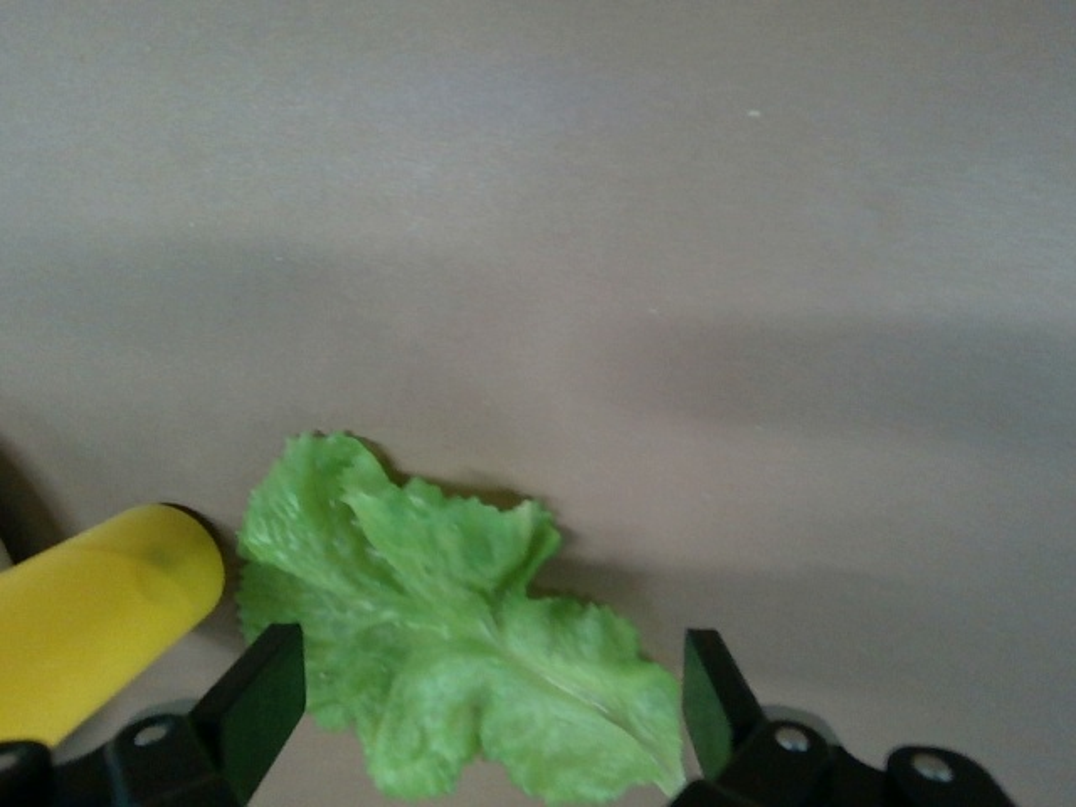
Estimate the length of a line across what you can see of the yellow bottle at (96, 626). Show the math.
True size ≈ 4.6 cm
Opposite edges: (36, 555), (137, 675)
Apparent size = sqrt((137 - 36)^2 + (675 - 555)^2) = 157 px
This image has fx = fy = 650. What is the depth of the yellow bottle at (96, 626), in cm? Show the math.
Distance from the camera = focal length * true size / apparent size = 650 * 4.6 / 157 = 19.0 cm
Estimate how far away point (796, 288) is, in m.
0.184
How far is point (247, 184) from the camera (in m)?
0.201
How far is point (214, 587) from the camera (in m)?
0.225
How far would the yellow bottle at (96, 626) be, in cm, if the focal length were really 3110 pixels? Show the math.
Distance from the camera = focal length * true size / apparent size = 3110 * 4.6 / 157 = 91.1 cm
